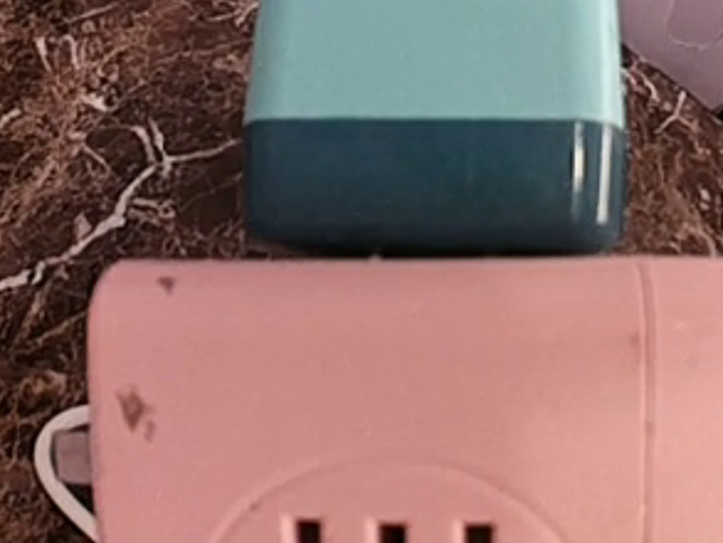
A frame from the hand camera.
The camera is separated from the spot at column 196, row 1 by 474 millimetres.
The distance from the spot at column 462, row 287 to the spot at column 191, row 30 is 434 millimetres.
The photo places the spot at column 650, row 492 at a depth of 57 millimetres.
The depth of the spot at column 529, row 144 is 82 millimetres.
